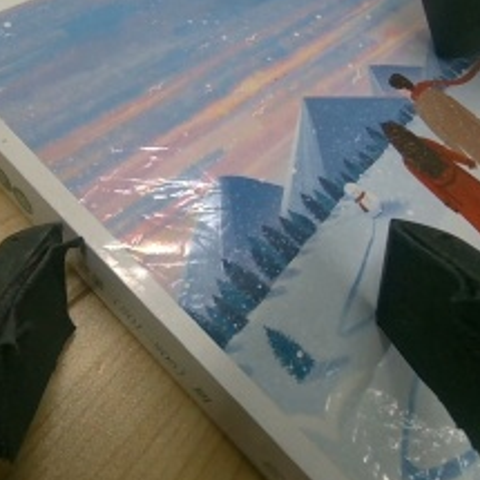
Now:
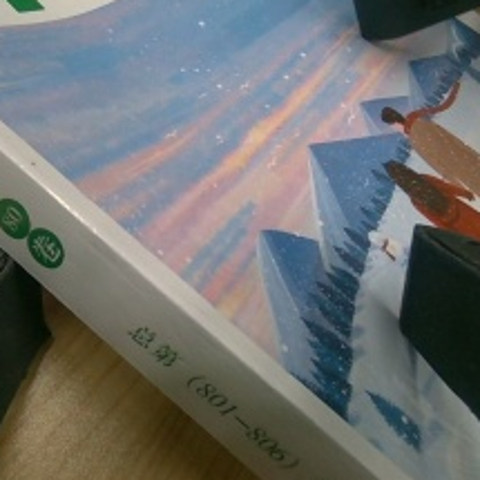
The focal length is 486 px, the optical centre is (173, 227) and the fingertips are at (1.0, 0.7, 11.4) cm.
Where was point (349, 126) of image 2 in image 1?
[352, 85]
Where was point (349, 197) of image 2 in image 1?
[334, 150]
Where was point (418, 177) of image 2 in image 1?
[417, 140]
